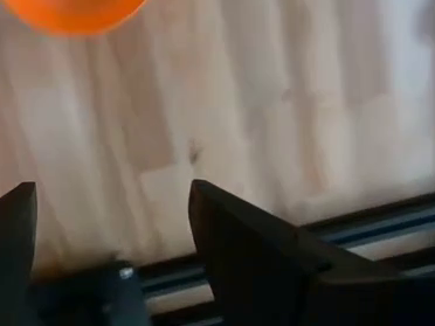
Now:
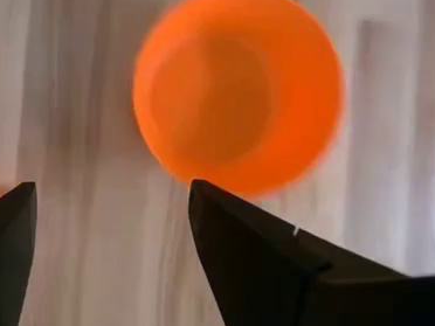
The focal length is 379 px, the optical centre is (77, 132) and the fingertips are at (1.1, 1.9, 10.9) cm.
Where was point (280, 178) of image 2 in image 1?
out of view
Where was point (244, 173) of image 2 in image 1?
[122, 3]
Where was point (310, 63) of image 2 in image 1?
out of view
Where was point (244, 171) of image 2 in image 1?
[121, 1]
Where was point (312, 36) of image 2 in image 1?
out of view
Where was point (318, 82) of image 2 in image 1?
out of view
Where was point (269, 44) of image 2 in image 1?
out of view
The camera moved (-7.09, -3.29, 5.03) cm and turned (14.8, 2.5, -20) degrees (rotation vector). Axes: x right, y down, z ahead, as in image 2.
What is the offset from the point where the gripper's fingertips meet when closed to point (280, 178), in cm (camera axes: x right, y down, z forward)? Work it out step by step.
Same point in image 1: out of view, so can't triangulate
Depth by eye ≈ 22.0 cm
Right of the camera = (x - centre x) * depth / focal length = (280 - 77) * 22.0 / 379 = 11.8 cm
Down from the camera = (y - centre y) * depth / focal length = (178 - 132) * 22.0 / 379 = 2.7 cm
From the fingertips = (right, down, depth) - fingertips = (11.8, 2.7, 22.0) - (1.1, 1.9, 10.9) = (10.7, 0.8, 11.1) cm
Between the fingers? no
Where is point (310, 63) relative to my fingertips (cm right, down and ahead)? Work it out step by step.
Same point in image 1: out of view, so can't triangulate
Depth by eye ≈ 22.0 cm
Right of the camera = (x - centre x) * depth / focal length = (310 - 77) * 22.0 / 379 = 13.5 cm
Down from the camera = (y - centre y) * depth / focal length = (63 - 132) * 22.0 / 379 = -4.0 cm
From the fingertips = (right, down, depth) - fingertips = (13.5, -4.0, 22.0) - (1.1, 1.9, 10.9) = (12.4, -5.9, 11.1) cm
Between the fingers? no
